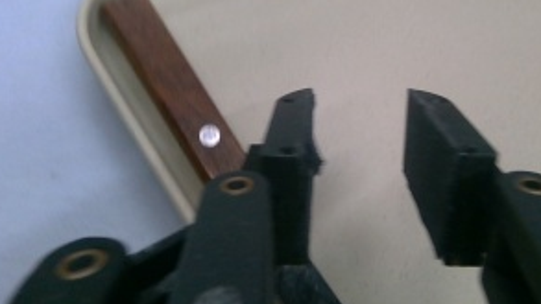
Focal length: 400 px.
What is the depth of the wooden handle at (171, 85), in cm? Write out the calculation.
Actual span ≈ 1.4 cm
Edges: (152, 98), (194, 71)
Apparent span = √((194 - 152)² + (98 - 71)²) = 50 px
Depth = focal length × actual span / apparent span = 400 × 1.4 / 50 = 11.2 cm
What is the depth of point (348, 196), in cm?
12.9
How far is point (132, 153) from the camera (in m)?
0.120
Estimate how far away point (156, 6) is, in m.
0.146
